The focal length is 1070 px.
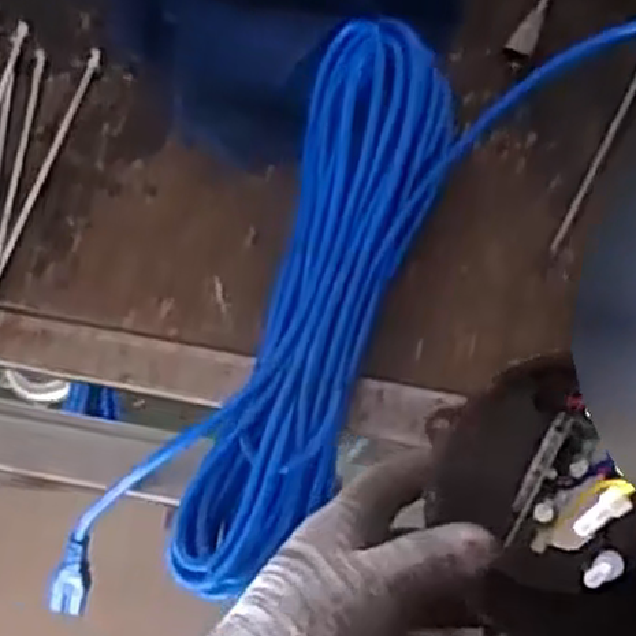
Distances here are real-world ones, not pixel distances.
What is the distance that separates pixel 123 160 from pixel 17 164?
7.4 centimetres

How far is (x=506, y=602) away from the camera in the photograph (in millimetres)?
487

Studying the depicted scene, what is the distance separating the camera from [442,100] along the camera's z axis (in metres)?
0.675

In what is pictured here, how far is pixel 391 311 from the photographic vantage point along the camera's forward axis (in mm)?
690

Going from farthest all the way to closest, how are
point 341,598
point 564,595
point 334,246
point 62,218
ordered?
point 62,218 > point 334,246 > point 564,595 > point 341,598

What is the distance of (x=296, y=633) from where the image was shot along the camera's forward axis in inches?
15.45

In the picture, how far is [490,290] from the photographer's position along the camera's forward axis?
681 millimetres

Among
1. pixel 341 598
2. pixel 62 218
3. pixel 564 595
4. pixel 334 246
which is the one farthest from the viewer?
pixel 62 218

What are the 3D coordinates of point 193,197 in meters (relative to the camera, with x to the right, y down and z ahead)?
(-0.079, -0.078, 0.723)

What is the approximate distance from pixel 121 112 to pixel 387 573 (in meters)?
0.448

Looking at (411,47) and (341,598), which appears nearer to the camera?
(341,598)

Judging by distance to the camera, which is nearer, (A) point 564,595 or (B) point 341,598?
(B) point 341,598

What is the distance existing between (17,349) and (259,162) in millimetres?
202

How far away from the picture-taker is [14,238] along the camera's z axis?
75.4 cm

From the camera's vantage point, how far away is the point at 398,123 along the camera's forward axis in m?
0.670

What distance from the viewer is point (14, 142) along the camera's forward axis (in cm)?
76.5

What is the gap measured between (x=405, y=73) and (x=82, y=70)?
0.760 ft

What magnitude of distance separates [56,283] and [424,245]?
247 millimetres

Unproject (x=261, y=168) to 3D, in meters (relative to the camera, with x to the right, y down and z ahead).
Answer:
(-0.035, -0.095, 0.709)

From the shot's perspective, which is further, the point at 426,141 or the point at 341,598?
the point at 426,141

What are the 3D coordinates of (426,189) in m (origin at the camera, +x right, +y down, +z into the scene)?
(0.069, -0.081, 0.679)

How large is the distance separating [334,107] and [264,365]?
0.549ft

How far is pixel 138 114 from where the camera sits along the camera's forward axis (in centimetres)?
74.3
